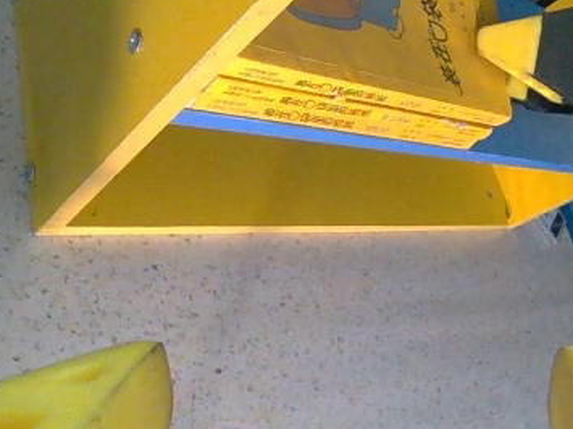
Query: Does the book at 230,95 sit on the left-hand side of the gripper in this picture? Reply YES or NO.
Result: YES
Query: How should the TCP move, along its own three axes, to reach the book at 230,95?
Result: 5.6 cm left, then 3.0 cm down, then 18.2 cm forward
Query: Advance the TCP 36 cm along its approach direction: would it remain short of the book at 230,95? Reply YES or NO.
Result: NO
